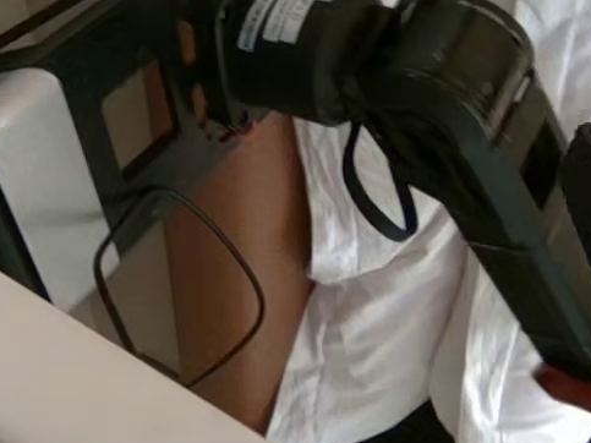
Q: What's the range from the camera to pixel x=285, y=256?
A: 33.1in
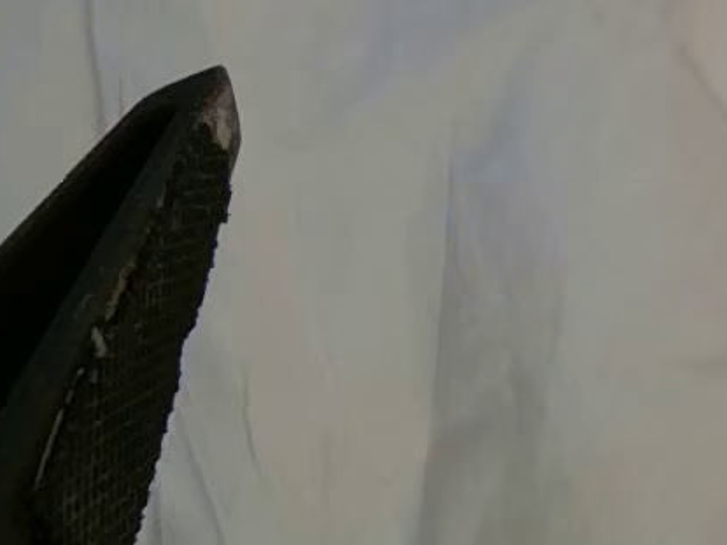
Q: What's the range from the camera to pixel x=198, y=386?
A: 11.9in
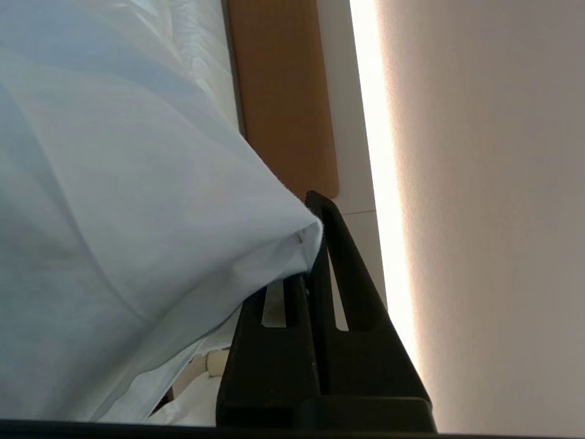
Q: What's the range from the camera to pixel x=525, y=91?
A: 48.9in
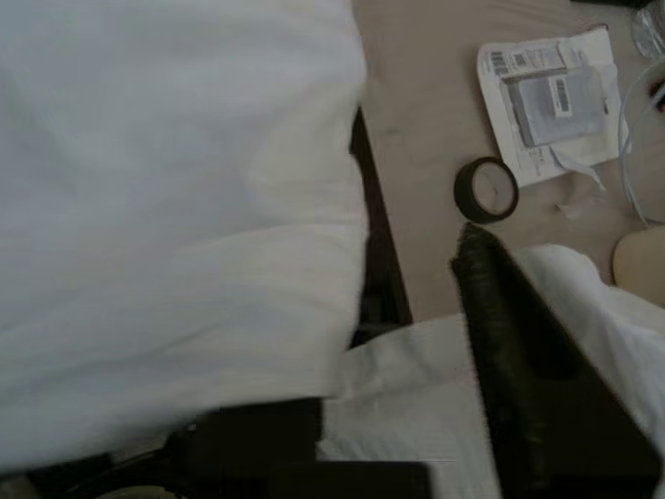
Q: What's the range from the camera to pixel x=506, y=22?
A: 17.6in
